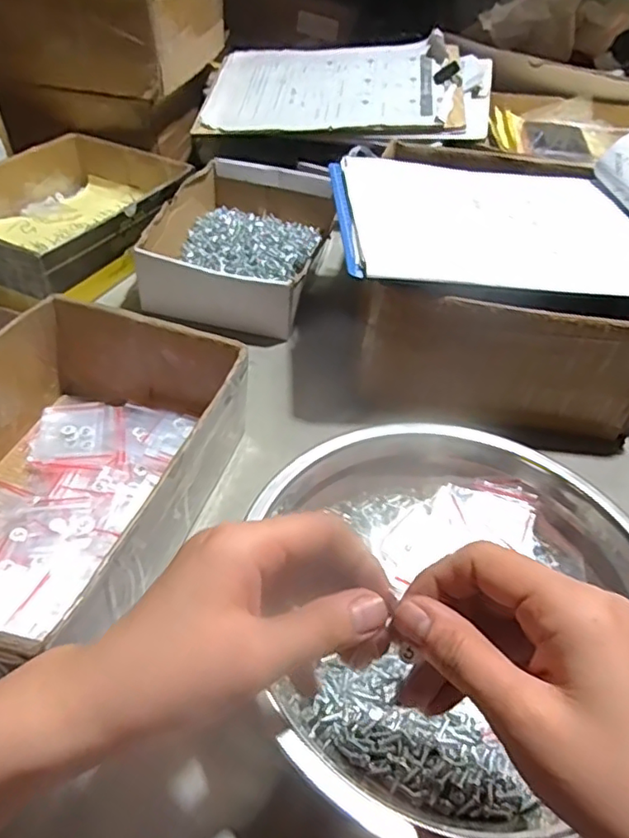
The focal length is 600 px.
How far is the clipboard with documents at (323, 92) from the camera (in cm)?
76.3
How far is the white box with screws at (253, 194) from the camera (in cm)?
65.0
